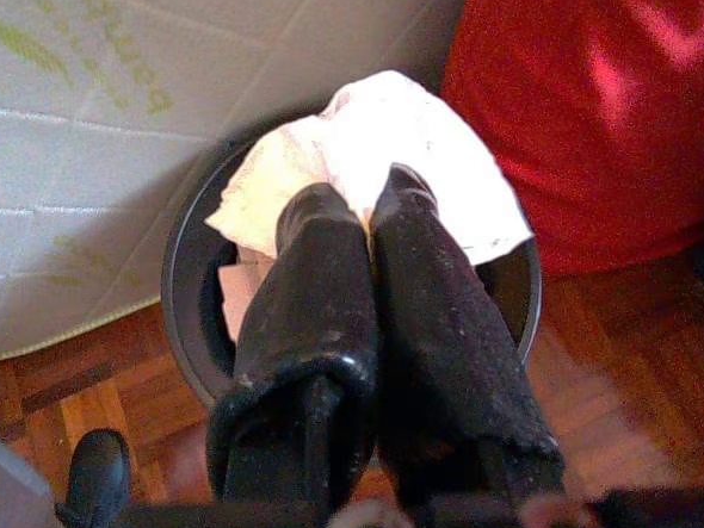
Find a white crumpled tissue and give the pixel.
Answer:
(380, 148)

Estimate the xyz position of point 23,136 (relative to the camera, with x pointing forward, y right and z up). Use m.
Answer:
(0.298, -0.211, 0.082)

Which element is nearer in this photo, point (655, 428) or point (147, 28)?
point (147, 28)

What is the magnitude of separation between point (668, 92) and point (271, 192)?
11.84 inches

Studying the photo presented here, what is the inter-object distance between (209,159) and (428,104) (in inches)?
12.70

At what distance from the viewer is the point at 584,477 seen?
581 millimetres

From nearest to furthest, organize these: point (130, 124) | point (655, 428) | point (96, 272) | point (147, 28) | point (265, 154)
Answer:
point (265, 154), point (147, 28), point (130, 124), point (96, 272), point (655, 428)

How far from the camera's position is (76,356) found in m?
0.623

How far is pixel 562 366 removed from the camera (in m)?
0.615

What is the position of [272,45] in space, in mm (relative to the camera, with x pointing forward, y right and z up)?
(325, -56, 152)

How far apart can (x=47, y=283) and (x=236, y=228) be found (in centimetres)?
45.7

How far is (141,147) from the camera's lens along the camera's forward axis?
1.161ft

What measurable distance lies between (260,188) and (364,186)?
3.2 centimetres

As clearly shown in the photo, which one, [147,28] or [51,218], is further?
[51,218]

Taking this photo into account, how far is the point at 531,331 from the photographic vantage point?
13.45 inches

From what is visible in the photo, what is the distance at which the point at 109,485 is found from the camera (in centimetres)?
57.9

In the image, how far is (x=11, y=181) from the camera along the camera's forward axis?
12.92 inches

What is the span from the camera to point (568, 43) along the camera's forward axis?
0.263m
